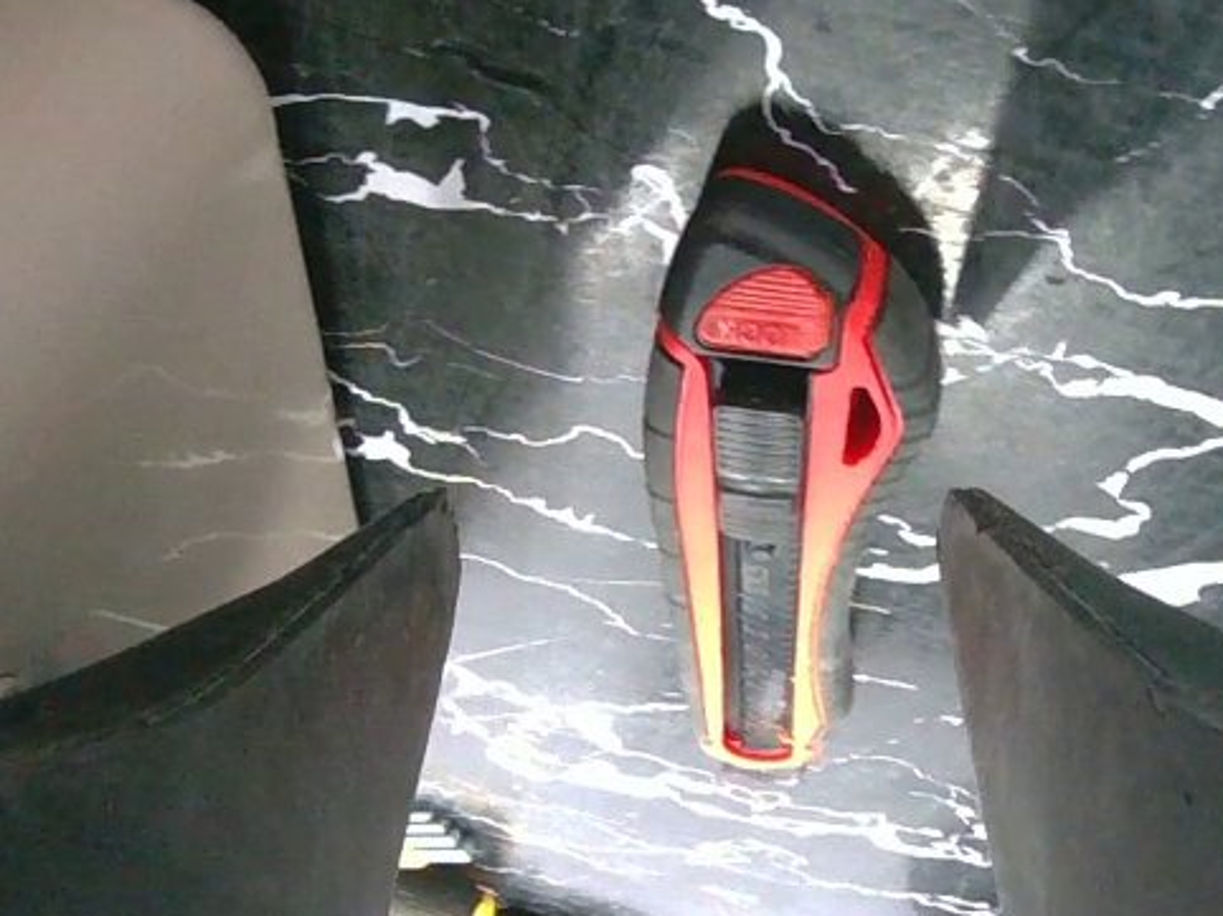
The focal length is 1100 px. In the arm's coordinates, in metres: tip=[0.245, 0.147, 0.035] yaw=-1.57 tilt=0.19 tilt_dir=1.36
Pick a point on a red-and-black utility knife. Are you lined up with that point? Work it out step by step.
Red-and-black utility knife: at (795, 356)
Where the gripper would land: (711, 460)
Gap right in the image ≈ 0.011 m
Gap up in the image ≈ 0.022 m
Image right, in the arm's axes = (cos(yaw), sin(yaw)) = (cos(-1.57), sin(-1.57)) = (0.001, -1.000)
Image up, in the arm's axes = (-sin(yaw), cos(yaw)) = (1.000, 0.001)
Move = gap right · image right + gap up · image up = 0.011 · (0.001, -1.000) + 0.022 · (1.000, 0.001) = (0.022, -0.011) m
Target = tip + move = (0.245, 0.147) + (0.022, -0.011) = (0.267, 0.136) m
Length of the move = √(0.022² + (-0.011)²) = 0.025 m
Lined up (within 0.02 m)? 0.025 ≥ 0.02, so no
